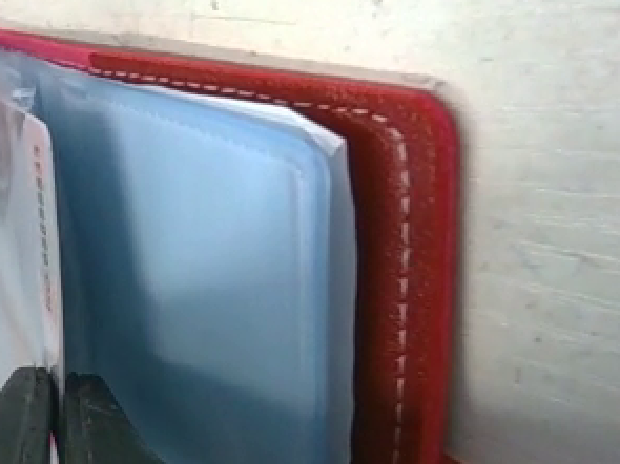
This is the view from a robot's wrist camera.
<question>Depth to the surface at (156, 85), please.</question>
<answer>around 4.8 in</answer>
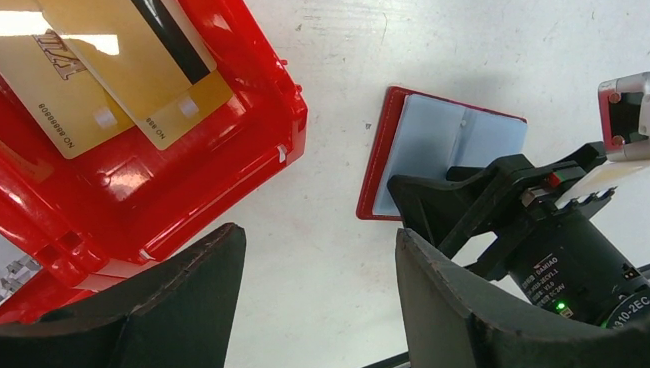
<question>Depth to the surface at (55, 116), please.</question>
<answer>around 8.5 in</answer>
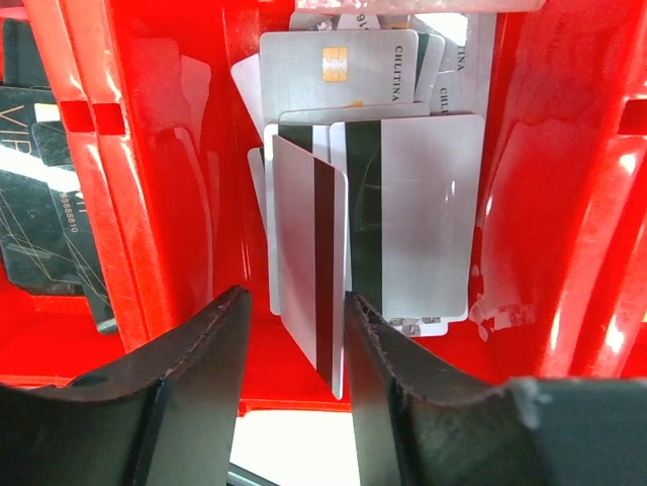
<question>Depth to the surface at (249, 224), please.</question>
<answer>around 7.4 in</answer>
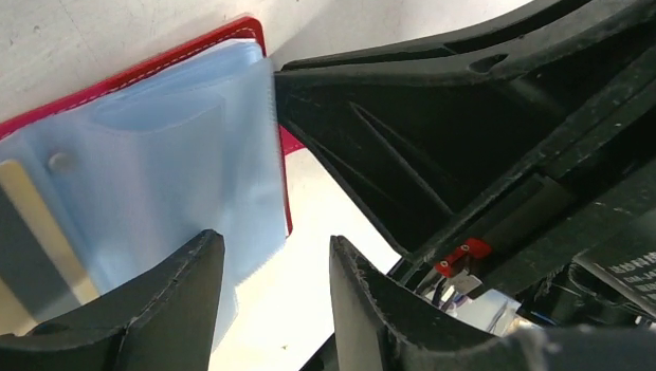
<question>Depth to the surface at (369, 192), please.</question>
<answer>around 6.2 in</answer>
